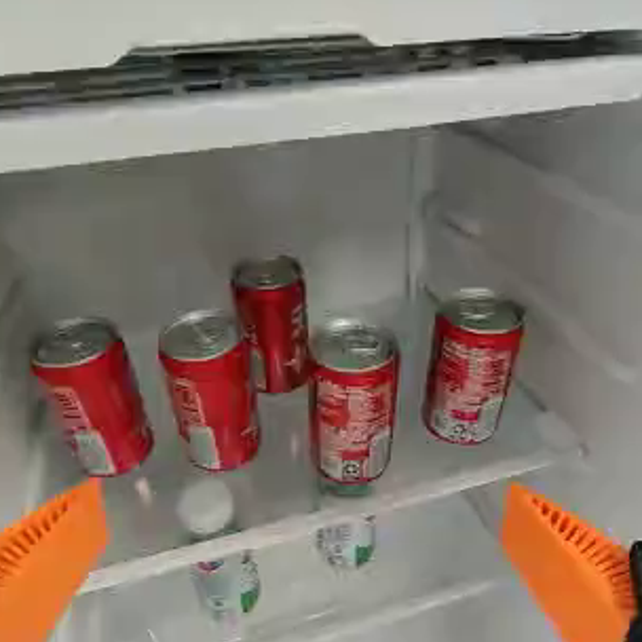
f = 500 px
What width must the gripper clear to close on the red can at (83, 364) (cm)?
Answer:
5.3 centimeters.
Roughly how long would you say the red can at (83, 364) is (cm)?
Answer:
10.8 centimeters.
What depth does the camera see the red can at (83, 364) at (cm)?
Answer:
30.1 centimeters.
